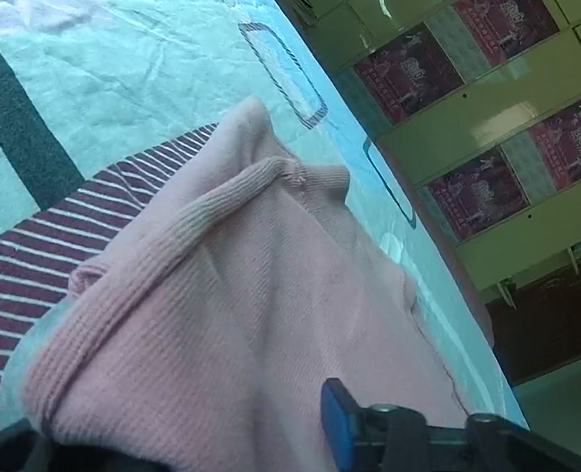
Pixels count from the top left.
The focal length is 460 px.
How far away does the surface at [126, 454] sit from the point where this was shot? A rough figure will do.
Roughly 8 centimeters.
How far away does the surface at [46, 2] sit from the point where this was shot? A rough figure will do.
Roughly 16 centimeters.
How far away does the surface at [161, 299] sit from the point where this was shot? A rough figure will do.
Roughly 11 centimeters.
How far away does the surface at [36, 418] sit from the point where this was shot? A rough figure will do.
Roughly 7 centimeters.
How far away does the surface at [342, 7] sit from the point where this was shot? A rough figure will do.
Roughly 219 centimeters.
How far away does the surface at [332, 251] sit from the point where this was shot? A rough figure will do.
Roughly 24 centimeters.
